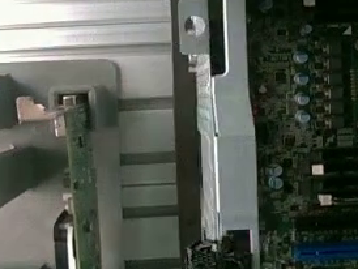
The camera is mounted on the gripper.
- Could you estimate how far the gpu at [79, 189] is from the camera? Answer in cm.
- Approximately 30.8 centimetres.
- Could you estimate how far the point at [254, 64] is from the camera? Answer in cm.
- Approximately 35.6 centimetres.
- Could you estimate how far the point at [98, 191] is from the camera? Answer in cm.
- Approximately 38.0 centimetres.
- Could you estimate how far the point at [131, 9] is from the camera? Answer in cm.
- Approximately 37.3 centimetres.
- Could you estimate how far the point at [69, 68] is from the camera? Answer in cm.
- Approximately 37.3 centimetres.
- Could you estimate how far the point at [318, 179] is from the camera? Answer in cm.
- Approximately 35.0 centimetres.
